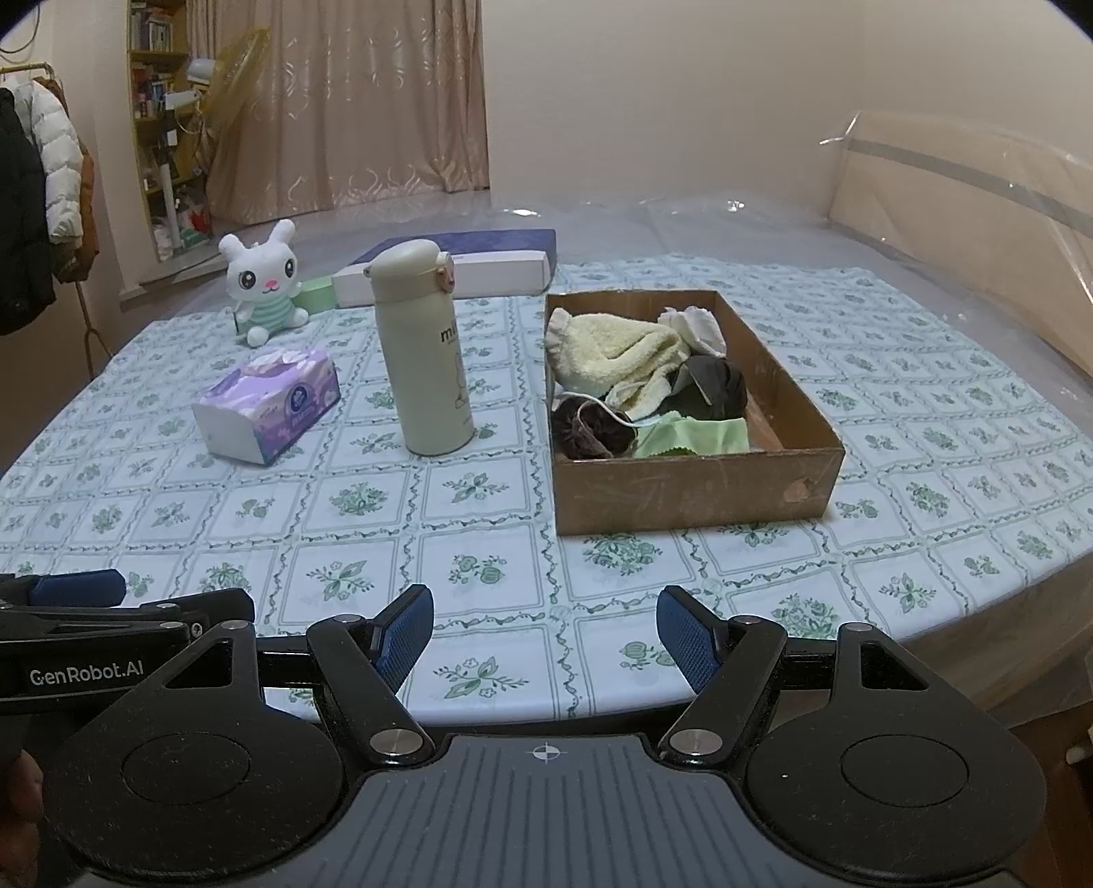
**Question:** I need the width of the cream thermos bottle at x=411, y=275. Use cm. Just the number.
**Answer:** 6.5

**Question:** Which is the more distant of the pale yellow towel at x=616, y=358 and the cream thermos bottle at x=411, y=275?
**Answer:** pale yellow towel

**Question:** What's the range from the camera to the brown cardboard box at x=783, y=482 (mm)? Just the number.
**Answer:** 338

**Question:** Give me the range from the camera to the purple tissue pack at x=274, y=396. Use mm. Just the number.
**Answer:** 443

